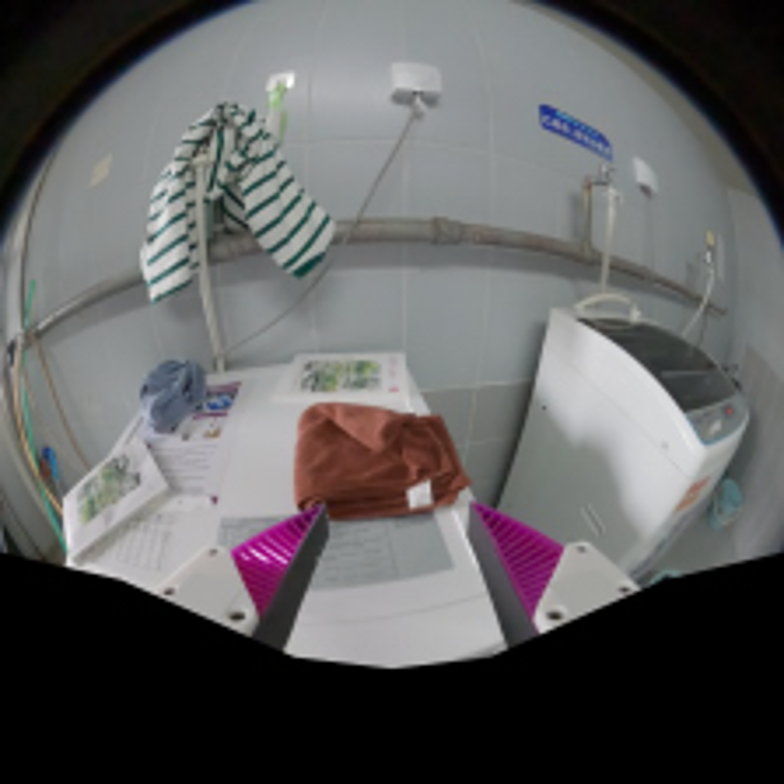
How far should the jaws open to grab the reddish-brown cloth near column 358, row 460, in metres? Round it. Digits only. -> 0.12
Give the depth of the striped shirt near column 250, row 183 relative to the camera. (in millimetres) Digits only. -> 327
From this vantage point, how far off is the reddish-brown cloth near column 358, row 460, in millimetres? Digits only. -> 342
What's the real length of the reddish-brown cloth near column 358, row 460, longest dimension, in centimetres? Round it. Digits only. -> 19
